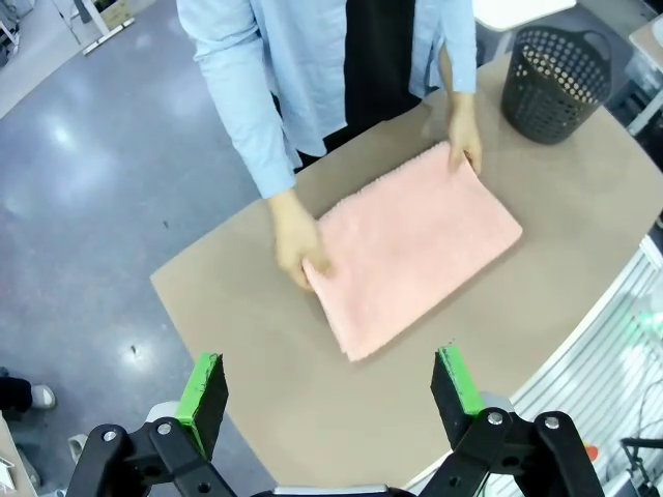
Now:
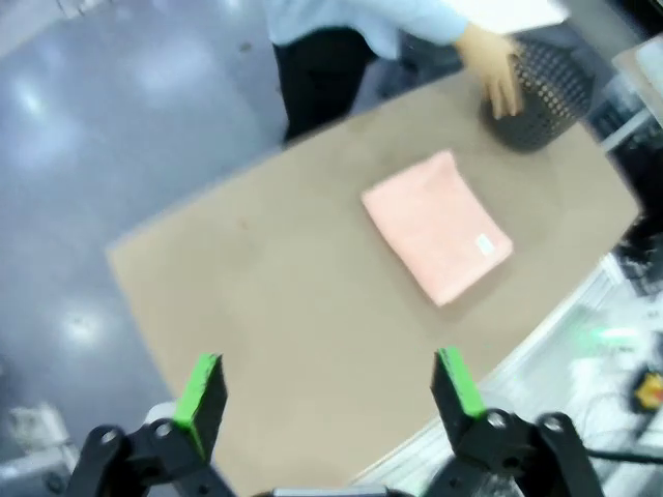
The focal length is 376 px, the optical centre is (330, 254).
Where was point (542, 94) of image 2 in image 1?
[562, 81]
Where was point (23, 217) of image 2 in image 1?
[68, 251]
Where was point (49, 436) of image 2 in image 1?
hidden
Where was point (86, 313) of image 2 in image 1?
[138, 339]
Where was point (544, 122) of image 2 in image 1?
[567, 109]
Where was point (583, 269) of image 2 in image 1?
[623, 255]
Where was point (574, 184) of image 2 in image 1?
[605, 169]
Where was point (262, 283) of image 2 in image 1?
[303, 297]
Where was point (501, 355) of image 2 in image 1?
[546, 350]
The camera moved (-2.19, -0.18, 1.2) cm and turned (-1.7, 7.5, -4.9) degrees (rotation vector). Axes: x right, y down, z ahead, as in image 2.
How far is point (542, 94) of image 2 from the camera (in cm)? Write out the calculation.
In image 1: (562, 81)
Lens distortion: too large to triangulate
Depth by eye ≈ 59.6 cm
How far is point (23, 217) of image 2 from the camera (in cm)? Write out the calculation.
In image 1: (68, 251)
Lens distortion: too large to triangulate
Depth by eye ≈ 146.5 cm
